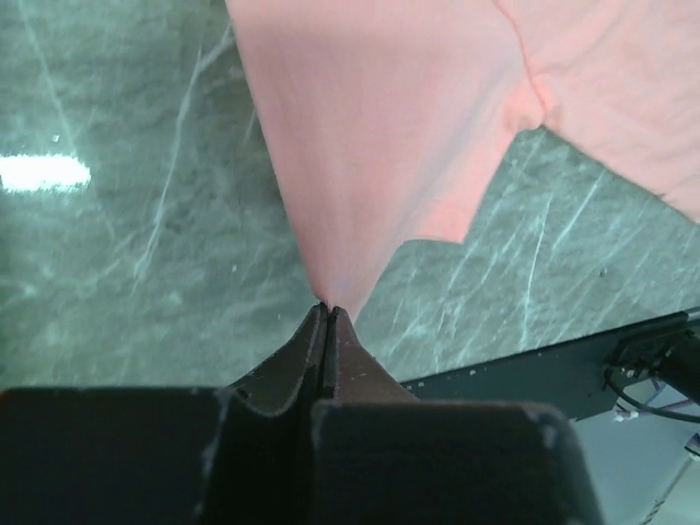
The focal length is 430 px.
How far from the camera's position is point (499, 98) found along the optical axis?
25.0 cm

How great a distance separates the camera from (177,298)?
0.752ft

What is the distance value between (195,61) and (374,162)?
100mm

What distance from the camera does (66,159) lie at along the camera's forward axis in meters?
0.179

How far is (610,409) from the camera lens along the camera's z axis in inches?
20.61

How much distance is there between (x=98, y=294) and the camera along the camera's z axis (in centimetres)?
21.1

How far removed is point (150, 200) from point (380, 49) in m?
0.133

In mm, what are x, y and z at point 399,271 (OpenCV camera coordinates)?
(34, 4, 284)

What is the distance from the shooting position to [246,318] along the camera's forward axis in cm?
25.3

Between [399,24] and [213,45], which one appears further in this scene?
[399,24]

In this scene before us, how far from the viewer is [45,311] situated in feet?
0.671

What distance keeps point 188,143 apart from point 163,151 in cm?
1.2

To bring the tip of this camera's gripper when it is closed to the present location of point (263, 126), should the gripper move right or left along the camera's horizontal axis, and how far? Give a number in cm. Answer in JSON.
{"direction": "left", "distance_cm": 3.5}

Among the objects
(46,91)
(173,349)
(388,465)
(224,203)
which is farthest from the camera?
(173,349)

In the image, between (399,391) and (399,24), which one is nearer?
(399,391)

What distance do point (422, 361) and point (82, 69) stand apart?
28.1 cm

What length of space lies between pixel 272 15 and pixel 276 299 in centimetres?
14.7

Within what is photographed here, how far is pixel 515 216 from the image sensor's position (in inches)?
11.97

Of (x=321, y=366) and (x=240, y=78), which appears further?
(x=240, y=78)

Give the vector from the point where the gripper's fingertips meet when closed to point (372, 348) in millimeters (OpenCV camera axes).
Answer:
(23, 42, 158)

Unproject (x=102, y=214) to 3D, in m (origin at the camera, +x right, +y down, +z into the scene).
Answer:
(-0.113, -0.023, 0.195)

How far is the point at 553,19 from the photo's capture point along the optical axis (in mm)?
235

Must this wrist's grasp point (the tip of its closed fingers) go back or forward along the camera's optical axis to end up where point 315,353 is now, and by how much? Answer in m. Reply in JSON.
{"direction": "back", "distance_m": 0.049}

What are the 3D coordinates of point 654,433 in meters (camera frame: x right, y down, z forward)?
(0.460, 0.253, 0.635)

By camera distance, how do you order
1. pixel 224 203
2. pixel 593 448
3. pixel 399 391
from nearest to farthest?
pixel 399 391, pixel 224 203, pixel 593 448

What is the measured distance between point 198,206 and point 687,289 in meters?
0.516

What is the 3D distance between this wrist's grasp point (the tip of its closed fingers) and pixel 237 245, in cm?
10.0
